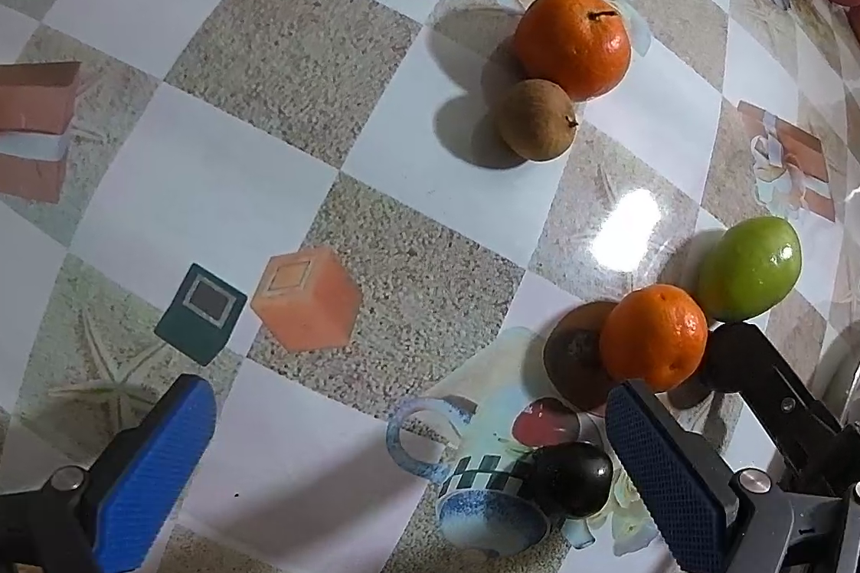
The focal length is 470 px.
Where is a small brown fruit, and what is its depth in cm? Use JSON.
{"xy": [537, 121], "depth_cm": 13.3}
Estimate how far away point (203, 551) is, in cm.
11.6
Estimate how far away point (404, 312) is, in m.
0.139
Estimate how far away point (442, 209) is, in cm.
14.5
